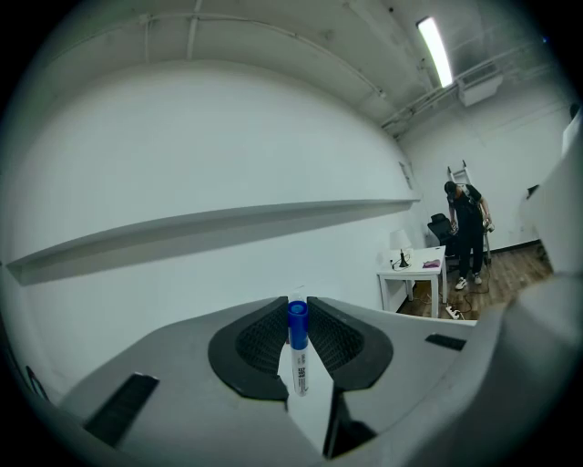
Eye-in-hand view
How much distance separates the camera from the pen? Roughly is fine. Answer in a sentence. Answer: Measured from the camera, the pen is 4 inches away.
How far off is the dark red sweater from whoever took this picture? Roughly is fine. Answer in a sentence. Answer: I can't see the dark red sweater here.
